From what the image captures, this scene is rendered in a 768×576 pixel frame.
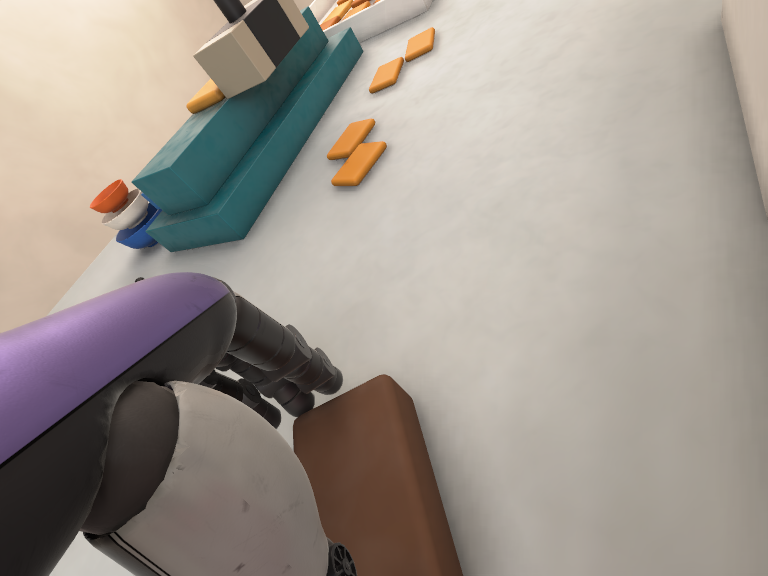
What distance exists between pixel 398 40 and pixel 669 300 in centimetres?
85.6

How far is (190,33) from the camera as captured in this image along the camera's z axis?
2681 mm

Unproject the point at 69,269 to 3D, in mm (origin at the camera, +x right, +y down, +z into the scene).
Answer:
(-1540, -91, 2076)

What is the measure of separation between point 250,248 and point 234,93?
28.0 centimetres

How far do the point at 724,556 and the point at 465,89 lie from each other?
0.609 meters

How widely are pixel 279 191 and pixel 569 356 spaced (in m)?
0.581

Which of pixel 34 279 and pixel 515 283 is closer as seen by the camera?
pixel 515 283

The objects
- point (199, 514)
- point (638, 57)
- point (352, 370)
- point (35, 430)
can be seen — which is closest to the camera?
point (35, 430)

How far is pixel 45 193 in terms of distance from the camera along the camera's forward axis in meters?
2.012

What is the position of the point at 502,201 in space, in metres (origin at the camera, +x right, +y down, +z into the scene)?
(0.124, -0.091, 0.444)

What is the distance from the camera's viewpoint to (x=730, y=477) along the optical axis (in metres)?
0.224

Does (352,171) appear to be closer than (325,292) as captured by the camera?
No

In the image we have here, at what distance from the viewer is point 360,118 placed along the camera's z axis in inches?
30.14

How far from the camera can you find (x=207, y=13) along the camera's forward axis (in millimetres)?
2790

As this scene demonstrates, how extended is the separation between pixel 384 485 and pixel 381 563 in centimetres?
4.1

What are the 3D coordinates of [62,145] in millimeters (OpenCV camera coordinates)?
(-1576, -699, 2079)

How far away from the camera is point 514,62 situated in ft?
2.016

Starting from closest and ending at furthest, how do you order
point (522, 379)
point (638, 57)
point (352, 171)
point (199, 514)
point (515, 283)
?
point (199, 514)
point (522, 379)
point (515, 283)
point (638, 57)
point (352, 171)

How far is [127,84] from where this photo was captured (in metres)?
2.348

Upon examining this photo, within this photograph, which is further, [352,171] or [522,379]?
[352,171]

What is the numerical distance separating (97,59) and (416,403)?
275.1 centimetres

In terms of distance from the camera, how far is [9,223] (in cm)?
189.6

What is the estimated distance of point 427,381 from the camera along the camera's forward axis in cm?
35.3
